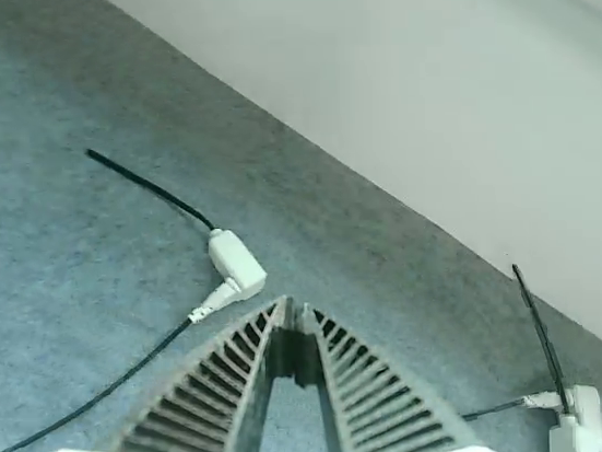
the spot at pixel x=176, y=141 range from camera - 44.3 centimetres
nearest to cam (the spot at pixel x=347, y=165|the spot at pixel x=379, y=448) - the spot at pixel x=379, y=448
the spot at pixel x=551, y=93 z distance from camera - 30.9 centimetres
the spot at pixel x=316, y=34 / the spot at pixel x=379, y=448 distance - 35.8 centimetres
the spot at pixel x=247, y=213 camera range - 42.1 centimetres
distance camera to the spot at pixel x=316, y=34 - 38.7 centimetres
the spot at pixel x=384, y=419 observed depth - 8.7 centimetres
